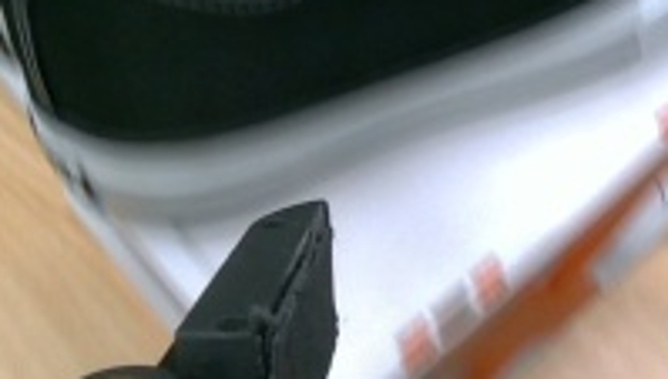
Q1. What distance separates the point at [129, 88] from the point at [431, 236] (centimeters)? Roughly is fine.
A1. About 9cm

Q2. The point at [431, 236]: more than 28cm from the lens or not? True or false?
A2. False

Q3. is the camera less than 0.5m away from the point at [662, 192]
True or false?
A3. True

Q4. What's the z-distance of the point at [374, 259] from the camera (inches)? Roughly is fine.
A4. About 8in

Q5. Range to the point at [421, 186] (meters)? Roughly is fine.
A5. About 0.21m

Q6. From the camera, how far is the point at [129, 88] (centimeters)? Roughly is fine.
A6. About 20cm

